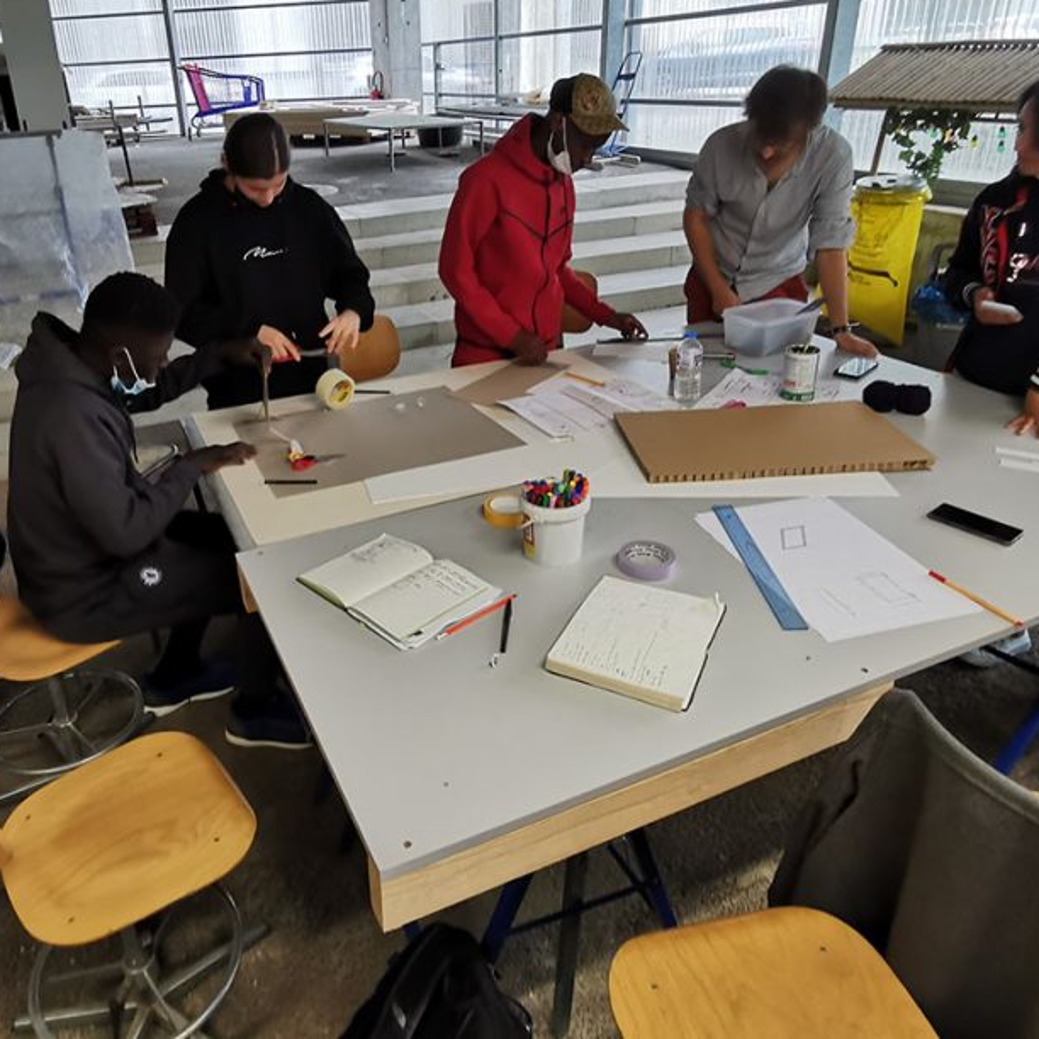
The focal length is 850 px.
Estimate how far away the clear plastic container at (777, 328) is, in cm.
238.1
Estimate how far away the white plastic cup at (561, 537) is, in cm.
145.5
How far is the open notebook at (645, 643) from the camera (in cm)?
125.3
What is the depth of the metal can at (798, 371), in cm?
208.8
